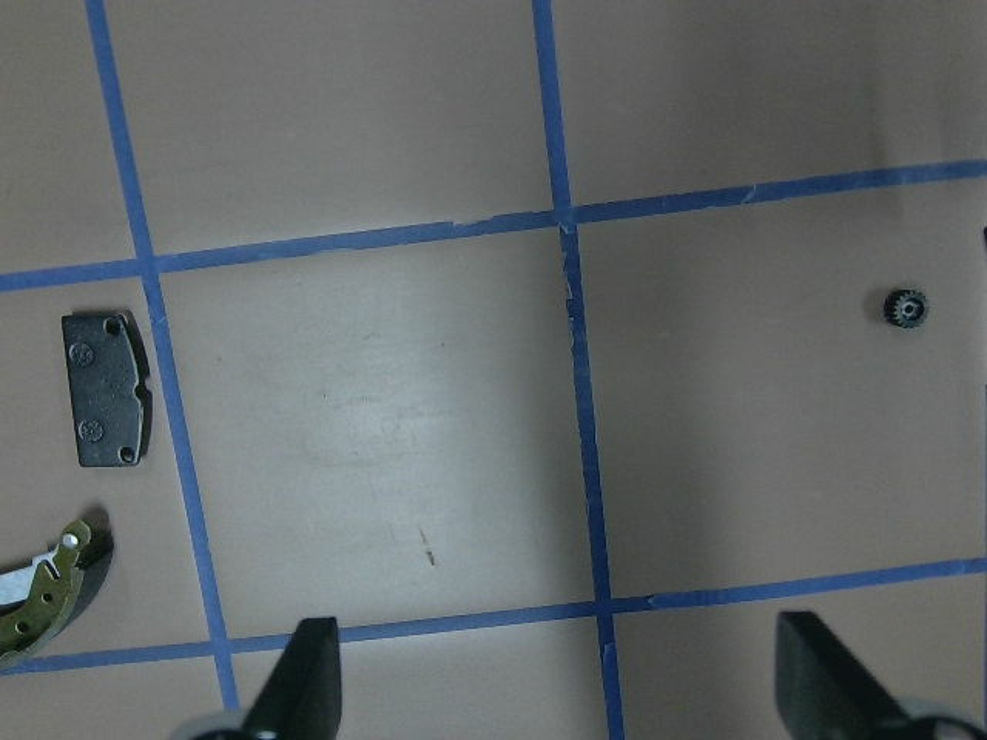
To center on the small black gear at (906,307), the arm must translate right.
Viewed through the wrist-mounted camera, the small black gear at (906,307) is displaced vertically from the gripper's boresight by 0.066 m up.
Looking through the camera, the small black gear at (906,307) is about 0.406 m away.
